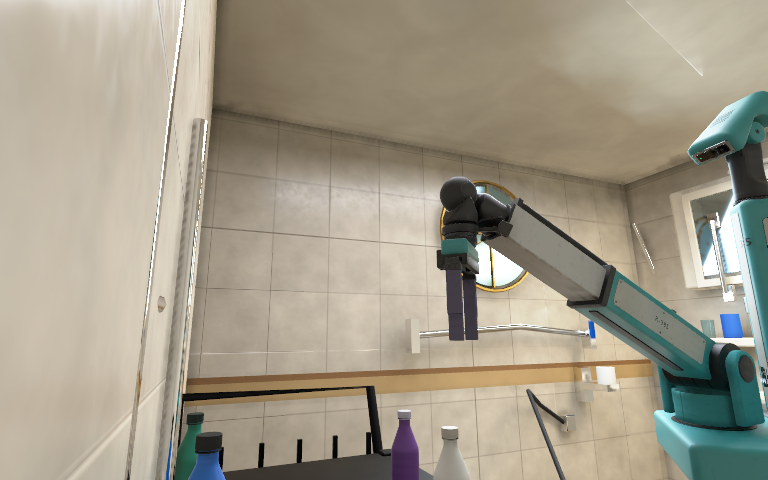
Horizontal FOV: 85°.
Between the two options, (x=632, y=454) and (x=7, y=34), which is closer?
(x=7, y=34)

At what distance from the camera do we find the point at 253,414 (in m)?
1.96

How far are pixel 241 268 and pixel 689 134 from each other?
8.964 feet

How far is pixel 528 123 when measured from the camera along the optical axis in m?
2.39

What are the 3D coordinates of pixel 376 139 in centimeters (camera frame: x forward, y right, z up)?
(255.7, -4.6, 61.6)

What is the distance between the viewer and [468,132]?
2.49 metres

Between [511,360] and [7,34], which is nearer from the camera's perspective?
[7,34]

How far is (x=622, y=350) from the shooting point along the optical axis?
2.98 meters

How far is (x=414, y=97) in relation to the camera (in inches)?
83.61

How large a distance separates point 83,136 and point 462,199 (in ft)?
2.24

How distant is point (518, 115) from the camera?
230.6cm

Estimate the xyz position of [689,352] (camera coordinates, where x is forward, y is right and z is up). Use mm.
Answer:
(936, 686, -252)

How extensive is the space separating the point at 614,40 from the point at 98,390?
6.816 feet

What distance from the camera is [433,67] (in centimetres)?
189.0

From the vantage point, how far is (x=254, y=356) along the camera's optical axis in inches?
79.49

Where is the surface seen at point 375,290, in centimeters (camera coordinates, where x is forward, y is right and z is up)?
(233.9, -4.8, -28.3)

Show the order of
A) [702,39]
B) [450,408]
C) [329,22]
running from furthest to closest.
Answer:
[450,408], [702,39], [329,22]

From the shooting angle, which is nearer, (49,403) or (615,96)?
(49,403)

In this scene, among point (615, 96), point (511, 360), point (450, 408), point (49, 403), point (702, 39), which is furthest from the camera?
point (511, 360)

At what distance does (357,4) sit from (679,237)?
2597 millimetres

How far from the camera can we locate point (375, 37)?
1.70 meters

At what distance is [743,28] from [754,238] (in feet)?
4.45

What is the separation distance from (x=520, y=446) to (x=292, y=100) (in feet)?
7.74
